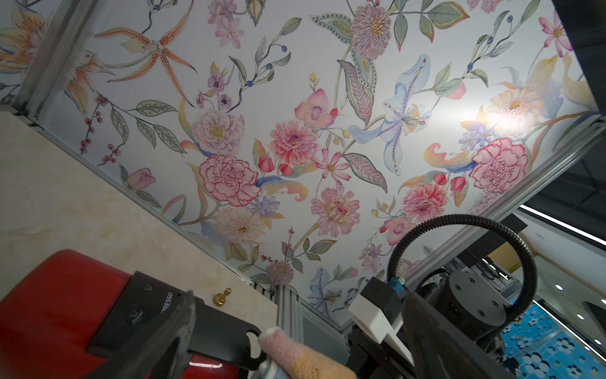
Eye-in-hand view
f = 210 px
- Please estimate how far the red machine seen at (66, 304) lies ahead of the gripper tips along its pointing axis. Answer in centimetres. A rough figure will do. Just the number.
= 3
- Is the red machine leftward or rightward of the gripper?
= left
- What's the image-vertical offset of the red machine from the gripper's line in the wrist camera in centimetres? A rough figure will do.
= 5 down
